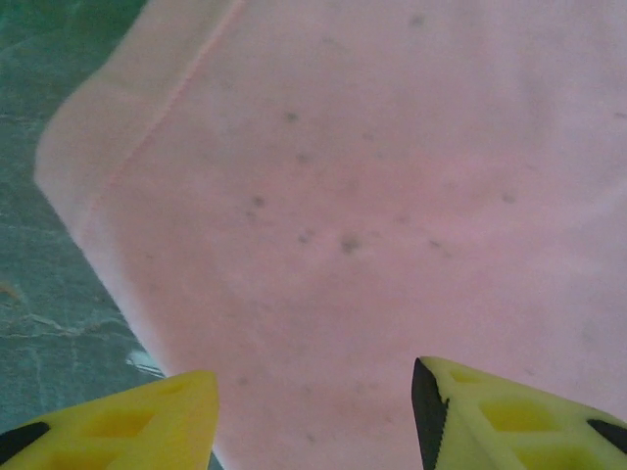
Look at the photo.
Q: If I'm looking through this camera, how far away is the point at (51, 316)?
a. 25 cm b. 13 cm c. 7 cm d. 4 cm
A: b.
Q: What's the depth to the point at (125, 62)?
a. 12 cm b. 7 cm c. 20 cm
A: a.
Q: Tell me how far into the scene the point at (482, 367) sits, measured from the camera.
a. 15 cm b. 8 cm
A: a.
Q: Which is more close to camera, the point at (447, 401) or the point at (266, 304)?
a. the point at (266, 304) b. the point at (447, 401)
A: b.
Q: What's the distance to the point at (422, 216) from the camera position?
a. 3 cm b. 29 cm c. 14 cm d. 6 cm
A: c.
